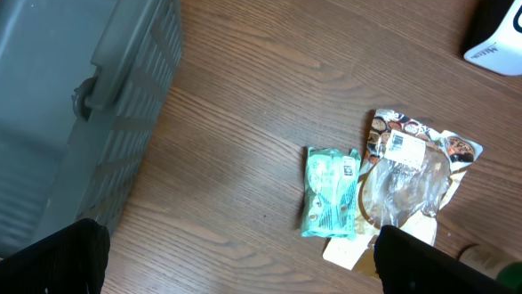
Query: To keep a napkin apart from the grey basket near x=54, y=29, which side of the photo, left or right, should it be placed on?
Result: right
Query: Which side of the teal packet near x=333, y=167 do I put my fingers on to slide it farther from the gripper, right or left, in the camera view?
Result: left
